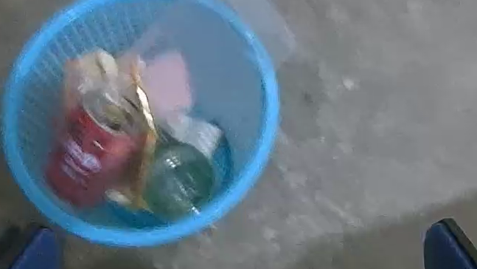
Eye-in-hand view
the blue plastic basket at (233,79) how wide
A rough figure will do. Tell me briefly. About 23 cm across.
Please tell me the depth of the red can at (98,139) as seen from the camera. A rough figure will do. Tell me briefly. Somewhere near 34 cm.
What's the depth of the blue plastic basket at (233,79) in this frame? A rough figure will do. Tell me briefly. About 40 cm.
